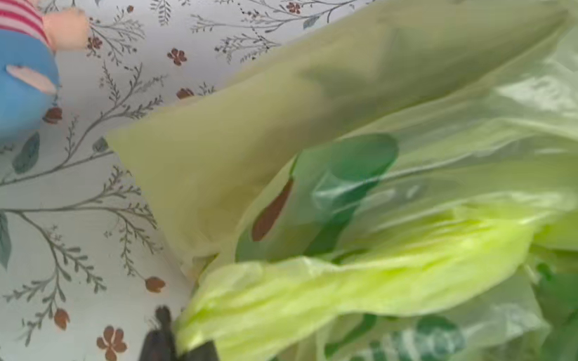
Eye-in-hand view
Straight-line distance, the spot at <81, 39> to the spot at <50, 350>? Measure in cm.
19
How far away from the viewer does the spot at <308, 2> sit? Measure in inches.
18
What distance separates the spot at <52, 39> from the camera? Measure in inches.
11
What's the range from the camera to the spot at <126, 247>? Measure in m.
0.29
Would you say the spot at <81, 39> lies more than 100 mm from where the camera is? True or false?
true
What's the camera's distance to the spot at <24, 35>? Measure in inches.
10
